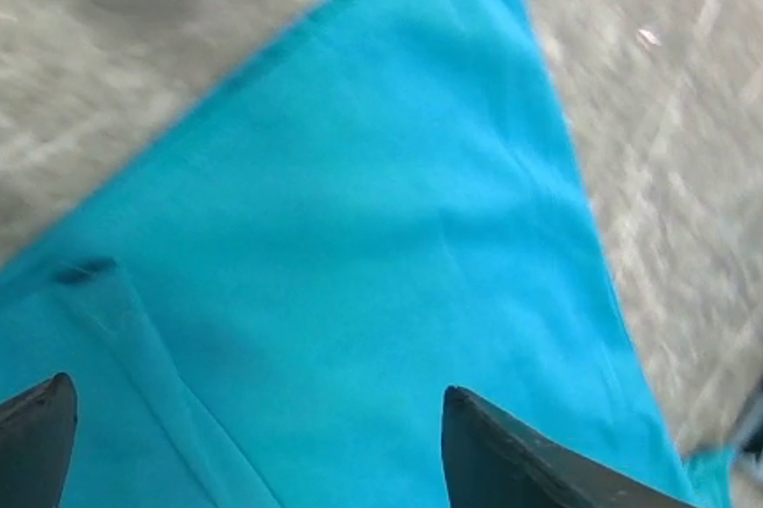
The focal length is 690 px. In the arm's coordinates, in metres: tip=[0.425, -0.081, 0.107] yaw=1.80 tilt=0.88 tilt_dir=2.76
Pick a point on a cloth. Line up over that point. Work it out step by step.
Cloth: at (359, 234)
Where the gripper would land: (107, 325)
Offset right in the picture ≈ 0.101 m
Offset up in the picture ≈ 0.026 m
Picture right, in the arm's axes = (cos(yaw), sin(yaw)) = (cos(1.80), sin(1.80)) = (-0.227, 0.974)
Picture up, in the arm's axes = (-sin(yaw), cos(yaw)) = (-0.974, -0.227)
Move = offset right × picture right + offset up × picture up = 0.101 × (-0.227, 0.974) + 0.026 × (-0.974, -0.227) = (-0.048, 0.092) m
Goal = tip + move = (0.425, -0.081) + (-0.048, 0.092) = (0.377, 0.011) m
Distance to move = √((-0.048)² + 0.092²) = 0.104 m
Lined up before the move (within 0.02 m)? 0.104 ≥ 0.02, so no
